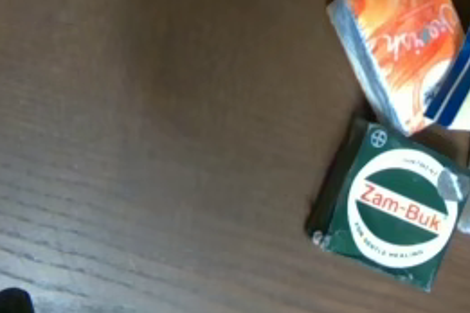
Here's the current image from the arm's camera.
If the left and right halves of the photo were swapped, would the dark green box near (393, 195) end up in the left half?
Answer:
yes
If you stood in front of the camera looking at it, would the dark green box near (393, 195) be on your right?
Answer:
no
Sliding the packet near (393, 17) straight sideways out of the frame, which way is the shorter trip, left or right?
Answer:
right
